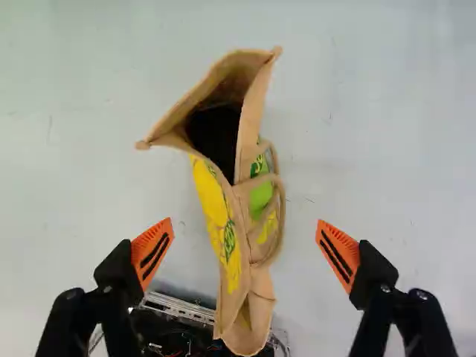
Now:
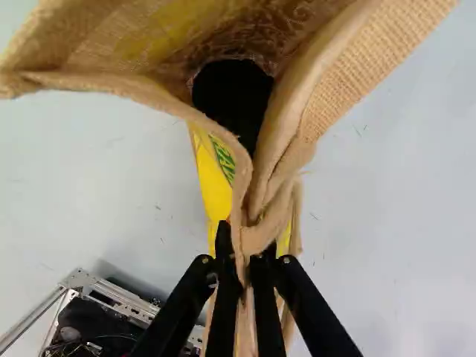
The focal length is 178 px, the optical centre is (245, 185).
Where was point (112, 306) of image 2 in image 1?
[164, 311]
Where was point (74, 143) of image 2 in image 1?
[112, 187]
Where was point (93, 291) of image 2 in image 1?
[147, 301]
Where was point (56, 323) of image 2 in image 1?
hidden
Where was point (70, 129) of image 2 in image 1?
[107, 178]
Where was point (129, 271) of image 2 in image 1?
[171, 282]
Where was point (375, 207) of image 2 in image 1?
[362, 180]
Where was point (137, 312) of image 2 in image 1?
[184, 312]
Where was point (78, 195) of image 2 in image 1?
[121, 227]
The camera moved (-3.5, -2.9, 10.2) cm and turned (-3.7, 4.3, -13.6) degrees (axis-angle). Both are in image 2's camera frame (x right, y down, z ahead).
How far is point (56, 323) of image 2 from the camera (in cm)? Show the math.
Match in image 1: hidden, so can't triangulate
Estimated depth ≈ 40.0 cm
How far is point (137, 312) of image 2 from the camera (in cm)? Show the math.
Match in image 1: (184, 312)
Lens distortion: small
With the camera's turn undone = (184, 312) rotated by (3.7, -4.3, 13.6) degrees = (145, 280)
Parallax in y = 280 − 312 = -32 px
Pixels from centre = 280 − 185 = 95 px
Depth = (focal length × move down − pixels from centre × move ahead) / parallax = (178 × (-2.9) − 95 × 10.2) / (-32) = (-516.2 − 969) / (-32) = -1485.2 / (-32) = 46.4 cm
